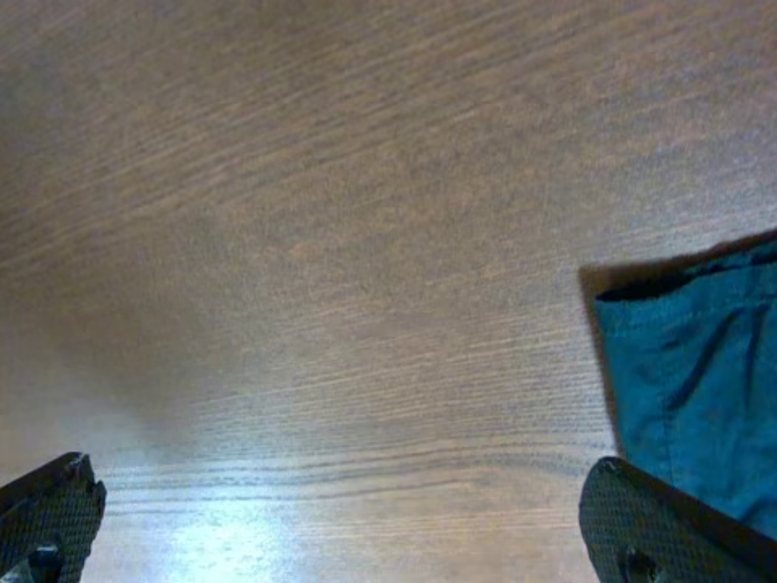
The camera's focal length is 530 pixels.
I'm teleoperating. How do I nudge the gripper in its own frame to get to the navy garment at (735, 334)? Right 15.0 cm; down 2.6 cm; forward 10.3 cm.
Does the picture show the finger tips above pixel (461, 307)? No.
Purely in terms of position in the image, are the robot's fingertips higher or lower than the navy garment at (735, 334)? Lower.
